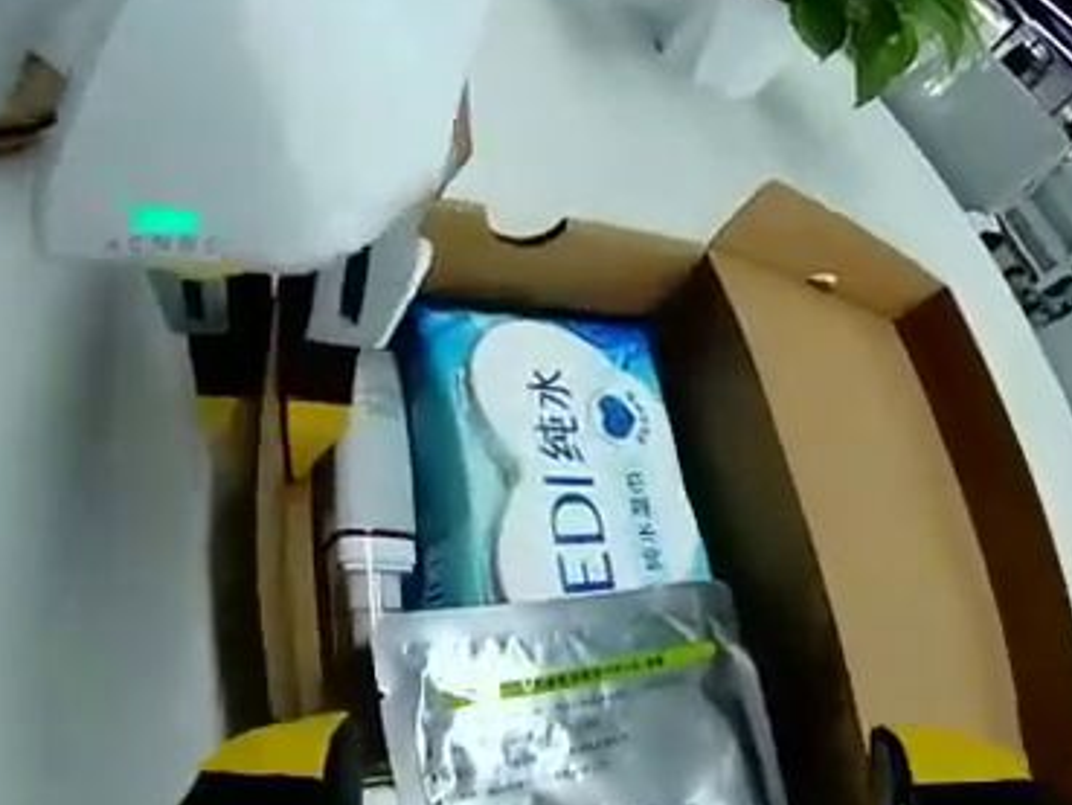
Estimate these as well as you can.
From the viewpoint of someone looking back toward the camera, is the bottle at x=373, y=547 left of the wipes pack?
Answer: no
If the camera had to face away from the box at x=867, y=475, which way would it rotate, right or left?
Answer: left
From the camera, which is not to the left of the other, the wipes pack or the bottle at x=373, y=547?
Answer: the wipes pack
